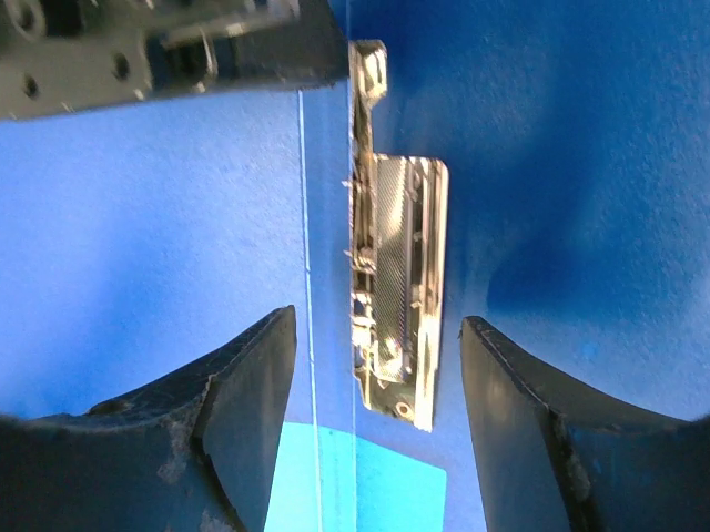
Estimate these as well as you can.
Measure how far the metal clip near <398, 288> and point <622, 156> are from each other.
About 3.1 in.
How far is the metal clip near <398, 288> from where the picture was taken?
About 6.3 in.
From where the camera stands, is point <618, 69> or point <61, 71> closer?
Point <61, 71>.
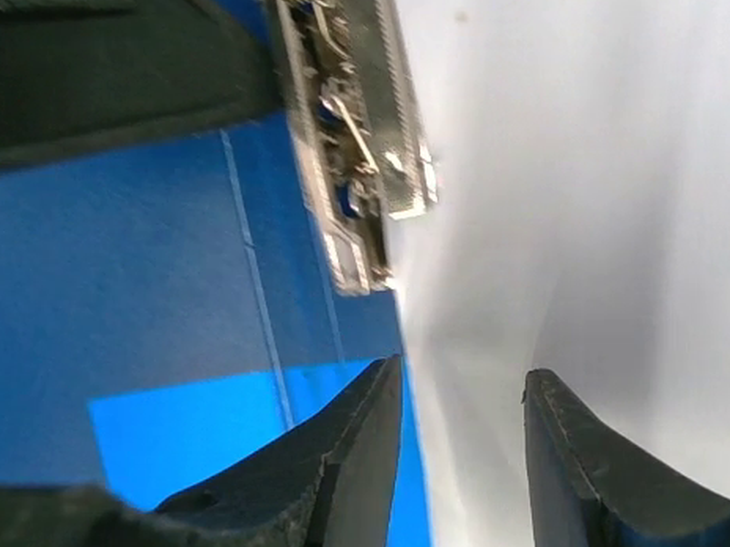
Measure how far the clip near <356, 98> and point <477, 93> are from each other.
About 1.1 in.
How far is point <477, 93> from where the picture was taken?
About 5.5 in.
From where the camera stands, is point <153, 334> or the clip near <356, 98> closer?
The clip near <356, 98>.
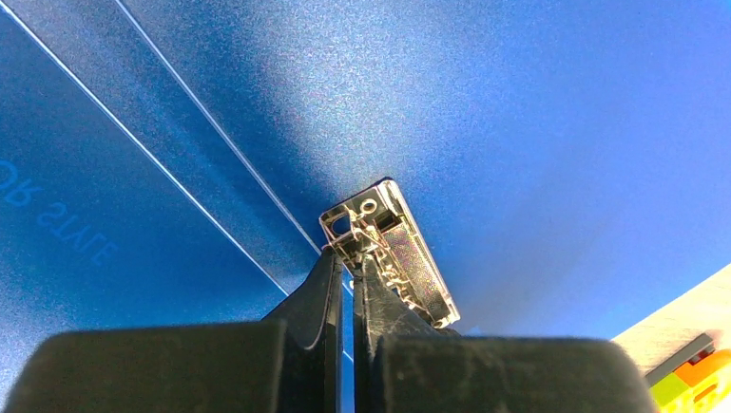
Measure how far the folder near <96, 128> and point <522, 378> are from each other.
About 4.4 in.
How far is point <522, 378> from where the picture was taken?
About 1.3 in.
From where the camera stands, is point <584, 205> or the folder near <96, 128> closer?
The folder near <96, 128>.
